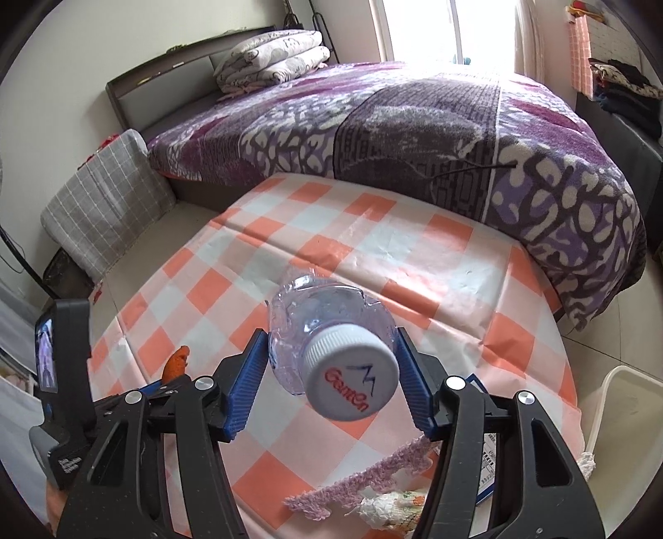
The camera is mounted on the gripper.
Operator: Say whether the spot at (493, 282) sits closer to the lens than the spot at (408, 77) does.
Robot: Yes
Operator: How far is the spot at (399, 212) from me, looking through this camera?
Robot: About 32.5 cm
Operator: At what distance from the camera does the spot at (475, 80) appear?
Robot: About 56.5 cm
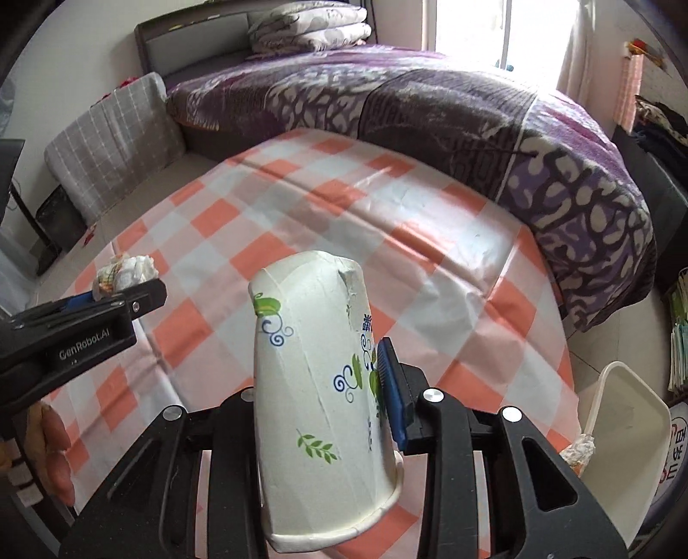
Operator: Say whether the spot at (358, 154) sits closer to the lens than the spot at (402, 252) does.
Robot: No
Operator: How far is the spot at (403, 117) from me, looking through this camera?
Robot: About 35.3 cm
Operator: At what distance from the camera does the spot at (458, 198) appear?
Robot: About 30.2 cm
